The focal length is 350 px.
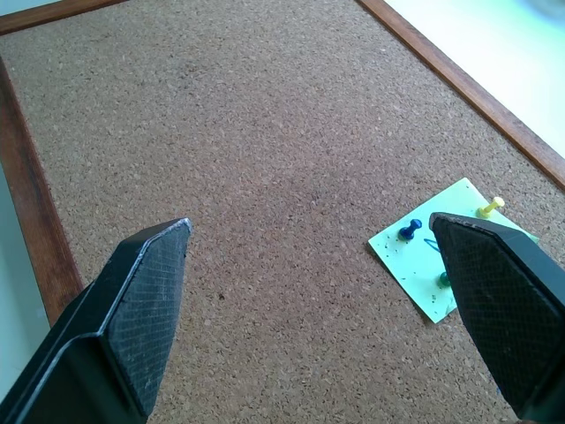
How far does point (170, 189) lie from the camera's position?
0.648ft

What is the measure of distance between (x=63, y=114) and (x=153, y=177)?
79 mm

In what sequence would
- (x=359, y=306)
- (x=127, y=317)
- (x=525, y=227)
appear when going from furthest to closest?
(x=525, y=227)
(x=359, y=306)
(x=127, y=317)

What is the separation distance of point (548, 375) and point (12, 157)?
25.3 cm

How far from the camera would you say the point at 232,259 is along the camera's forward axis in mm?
180

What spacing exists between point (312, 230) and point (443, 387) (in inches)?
3.77

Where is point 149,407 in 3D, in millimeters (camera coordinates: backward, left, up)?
(-70, 26, -40)

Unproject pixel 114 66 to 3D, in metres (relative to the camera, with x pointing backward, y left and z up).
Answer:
(-0.239, 0.113, 0.101)

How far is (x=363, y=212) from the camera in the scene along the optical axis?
0.20m

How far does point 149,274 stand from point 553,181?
0.25 meters

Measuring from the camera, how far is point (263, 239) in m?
0.19

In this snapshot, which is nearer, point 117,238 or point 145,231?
point 145,231

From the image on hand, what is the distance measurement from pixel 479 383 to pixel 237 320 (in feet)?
0.38

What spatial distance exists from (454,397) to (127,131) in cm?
22.6

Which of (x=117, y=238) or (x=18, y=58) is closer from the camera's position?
(x=117, y=238)

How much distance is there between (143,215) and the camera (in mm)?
189

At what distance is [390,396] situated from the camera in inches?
6.06

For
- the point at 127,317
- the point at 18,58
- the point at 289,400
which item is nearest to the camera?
the point at 127,317

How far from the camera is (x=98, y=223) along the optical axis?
0.18 meters

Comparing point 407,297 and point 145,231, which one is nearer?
point 145,231

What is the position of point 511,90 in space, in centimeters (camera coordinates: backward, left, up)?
(-24.6, -16.8, 8.7)

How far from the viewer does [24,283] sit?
169 millimetres

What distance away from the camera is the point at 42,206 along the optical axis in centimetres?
18.7
